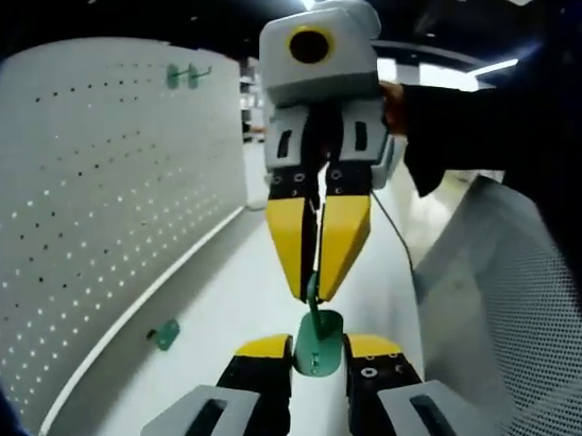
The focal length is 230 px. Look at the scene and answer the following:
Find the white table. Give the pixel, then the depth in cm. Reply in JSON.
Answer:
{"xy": [235, 286], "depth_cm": 30.7}

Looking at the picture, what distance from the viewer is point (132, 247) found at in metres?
0.261

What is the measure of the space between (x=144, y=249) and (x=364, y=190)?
319 millimetres

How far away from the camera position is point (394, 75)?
391.7 centimetres

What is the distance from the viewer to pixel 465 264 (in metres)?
0.204

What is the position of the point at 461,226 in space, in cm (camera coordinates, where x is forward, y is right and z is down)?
(22.9, 21.6, 0.9)

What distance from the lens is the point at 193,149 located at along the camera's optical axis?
36.9 cm

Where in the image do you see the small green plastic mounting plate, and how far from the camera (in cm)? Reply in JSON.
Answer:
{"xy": [319, 344], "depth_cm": 9.7}

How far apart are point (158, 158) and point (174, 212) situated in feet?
0.311

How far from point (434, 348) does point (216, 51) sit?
14.903 feet

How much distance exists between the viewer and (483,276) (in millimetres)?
172

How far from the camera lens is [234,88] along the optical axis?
44.7cm

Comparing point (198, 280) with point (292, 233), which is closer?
point (292, 233)

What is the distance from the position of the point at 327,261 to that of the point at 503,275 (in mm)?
210

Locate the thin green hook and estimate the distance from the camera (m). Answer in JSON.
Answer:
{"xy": [311, 289], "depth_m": 0.091}

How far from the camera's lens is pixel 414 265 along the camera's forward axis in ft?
1.018

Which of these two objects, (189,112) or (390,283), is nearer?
(390,283)

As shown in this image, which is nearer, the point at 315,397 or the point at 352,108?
the point at 352,108

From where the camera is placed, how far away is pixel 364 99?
13.0 centimetres

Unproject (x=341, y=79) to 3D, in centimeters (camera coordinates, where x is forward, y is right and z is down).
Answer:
(12.0, 2.9, -8.8)
